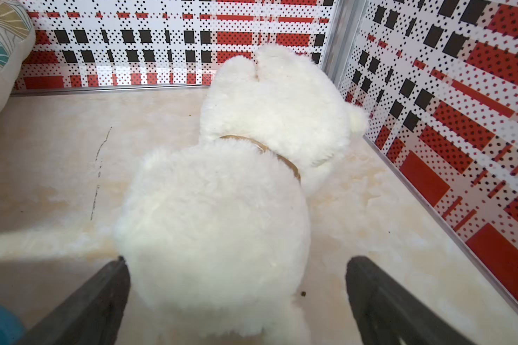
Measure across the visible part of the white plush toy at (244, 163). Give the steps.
True size ≈ 23.4 cm
Edge pixels: (204, 335), (273, 45)
Size in pixels = √((273 − 204)² + (335 − 45)²) = 298 px
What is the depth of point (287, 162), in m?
0.17
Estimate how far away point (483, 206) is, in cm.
26.8
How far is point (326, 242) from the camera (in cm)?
22.3
